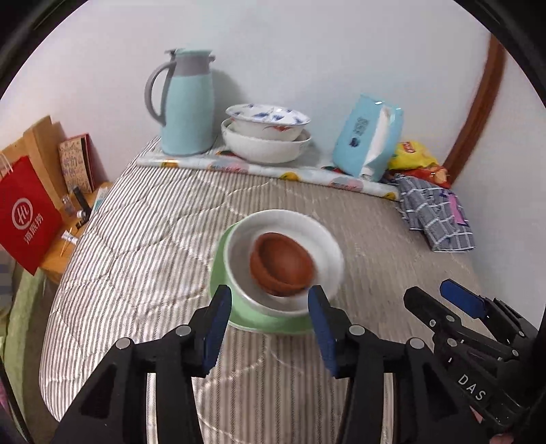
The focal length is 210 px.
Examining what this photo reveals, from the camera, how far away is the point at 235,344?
21.1 centimetres

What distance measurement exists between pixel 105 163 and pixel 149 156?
36.1 cm

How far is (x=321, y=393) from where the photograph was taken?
7.28 inches

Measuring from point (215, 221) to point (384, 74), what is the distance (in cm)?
57.0

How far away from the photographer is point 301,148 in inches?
15.00

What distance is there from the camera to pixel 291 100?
17.89 inches

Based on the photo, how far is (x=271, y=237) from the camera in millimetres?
225

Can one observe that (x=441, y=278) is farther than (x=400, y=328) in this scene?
Yes

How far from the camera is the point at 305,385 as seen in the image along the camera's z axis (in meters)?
0.191

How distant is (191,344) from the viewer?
73 mm

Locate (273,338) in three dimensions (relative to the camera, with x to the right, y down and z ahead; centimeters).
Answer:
(0.4, 11.6, 22.1)

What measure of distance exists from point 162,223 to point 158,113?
0.361m

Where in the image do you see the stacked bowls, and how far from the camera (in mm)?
(280,262), 223 mm

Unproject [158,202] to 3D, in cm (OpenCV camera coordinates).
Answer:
(-19.4, -6.2, 32.6)

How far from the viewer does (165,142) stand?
0.393 metres

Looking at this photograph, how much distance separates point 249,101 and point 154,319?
514 mm

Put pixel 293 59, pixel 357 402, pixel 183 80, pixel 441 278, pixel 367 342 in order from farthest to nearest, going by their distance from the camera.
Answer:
pixel 293 59 → pixel 441 278 → pixel 183 80 → pixel 367 342 → pixel 357 402

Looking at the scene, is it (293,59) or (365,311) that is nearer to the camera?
(365,311)
